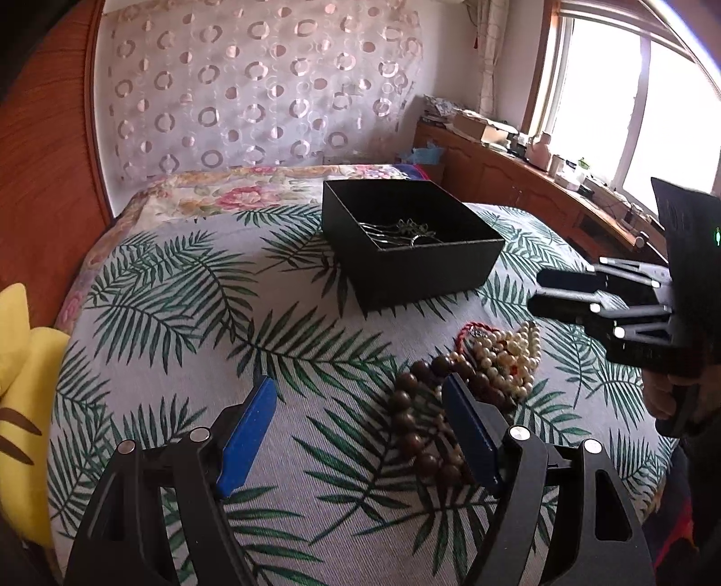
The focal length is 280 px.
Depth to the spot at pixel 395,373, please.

~0.175 meters

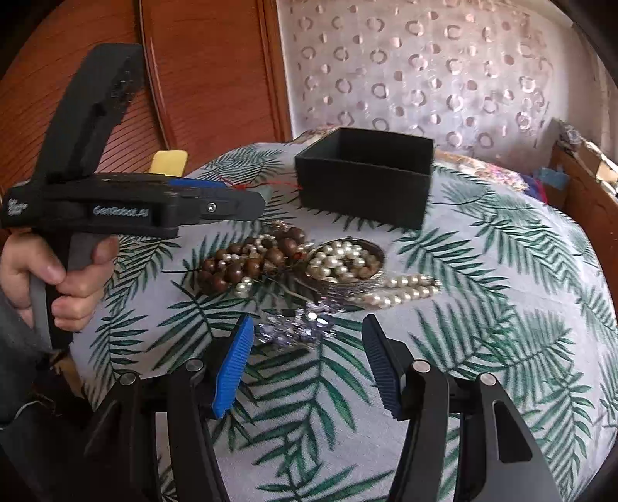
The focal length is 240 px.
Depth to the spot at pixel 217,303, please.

~0.169 meters

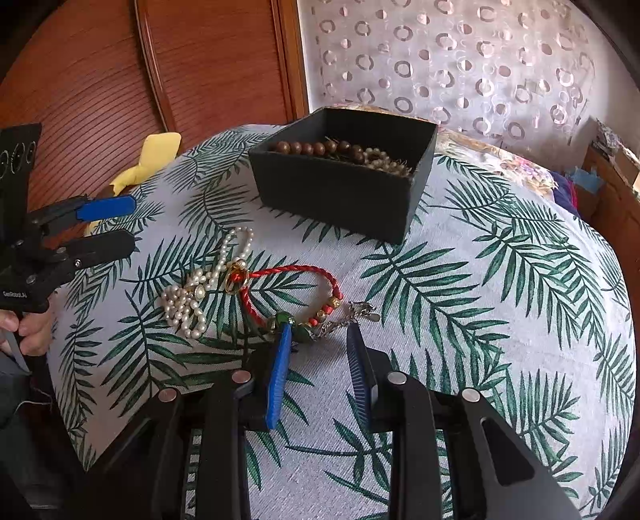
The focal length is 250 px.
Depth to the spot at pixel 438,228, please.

~0.176 meters

